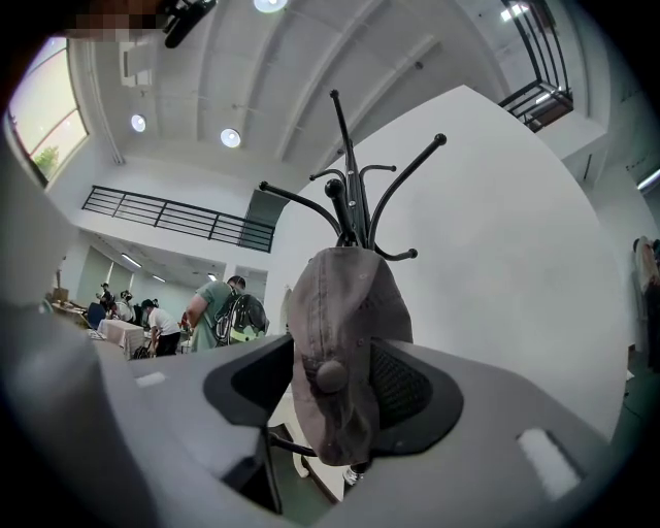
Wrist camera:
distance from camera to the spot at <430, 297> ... 0.38 m
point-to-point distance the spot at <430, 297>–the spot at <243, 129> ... 6.10 m
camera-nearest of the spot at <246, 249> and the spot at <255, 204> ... The spot at <246, 249>
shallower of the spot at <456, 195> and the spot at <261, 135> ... The spot at <456, 195>
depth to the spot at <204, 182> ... 3.66 m
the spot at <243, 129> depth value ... 3.58 m
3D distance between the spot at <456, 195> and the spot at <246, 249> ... 4.18 m
